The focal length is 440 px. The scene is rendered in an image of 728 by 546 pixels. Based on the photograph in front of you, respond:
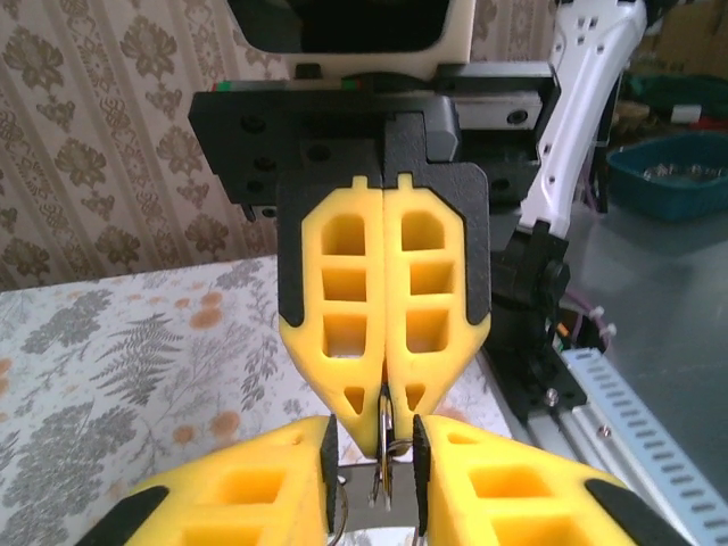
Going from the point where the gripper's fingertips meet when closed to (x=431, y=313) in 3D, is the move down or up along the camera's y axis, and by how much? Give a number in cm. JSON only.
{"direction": "up", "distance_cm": 2.5}

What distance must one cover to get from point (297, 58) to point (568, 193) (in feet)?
1.061

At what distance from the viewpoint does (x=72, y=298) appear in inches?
24.53

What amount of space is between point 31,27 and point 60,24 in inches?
1.35

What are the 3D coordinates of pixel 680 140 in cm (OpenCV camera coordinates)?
(54.7, -23.3, 76.6)

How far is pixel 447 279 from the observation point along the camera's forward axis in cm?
11.0

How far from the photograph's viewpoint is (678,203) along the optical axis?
62.5cm

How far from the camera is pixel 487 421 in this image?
404mm

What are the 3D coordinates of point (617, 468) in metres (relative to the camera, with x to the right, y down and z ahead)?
(0.203, 0.158, 0.357)

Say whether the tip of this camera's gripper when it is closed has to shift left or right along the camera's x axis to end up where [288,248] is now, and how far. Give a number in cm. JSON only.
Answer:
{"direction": "left", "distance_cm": 2.1}

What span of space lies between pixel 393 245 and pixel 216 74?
578 mm

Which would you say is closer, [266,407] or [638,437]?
[638,437]

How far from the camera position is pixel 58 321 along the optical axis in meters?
0.579

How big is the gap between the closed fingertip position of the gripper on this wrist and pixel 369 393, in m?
0.011

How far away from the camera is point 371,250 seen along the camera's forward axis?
0.106 metres

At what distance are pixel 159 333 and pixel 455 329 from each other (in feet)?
1.716

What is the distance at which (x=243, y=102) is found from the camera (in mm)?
115

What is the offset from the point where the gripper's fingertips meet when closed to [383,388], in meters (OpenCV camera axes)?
(0.002, -0.008, 0.009)

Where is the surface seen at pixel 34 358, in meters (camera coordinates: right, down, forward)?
(-0.397, 0.102, 0.523)

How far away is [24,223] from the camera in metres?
0.659

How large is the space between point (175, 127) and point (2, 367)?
1.199 feet

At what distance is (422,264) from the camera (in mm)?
106

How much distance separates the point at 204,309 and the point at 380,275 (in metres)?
0.521

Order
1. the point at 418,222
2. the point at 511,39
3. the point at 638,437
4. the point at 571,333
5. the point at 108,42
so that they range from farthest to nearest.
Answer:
the point at 511,39, the point at 108,42, the point at 571,333, the point at 638,437, the point at 418,222

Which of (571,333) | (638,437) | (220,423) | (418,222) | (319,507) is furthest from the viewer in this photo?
(571,333)

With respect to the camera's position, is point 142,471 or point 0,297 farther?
point 0,297

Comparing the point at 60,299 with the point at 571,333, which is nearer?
the point at 571,333
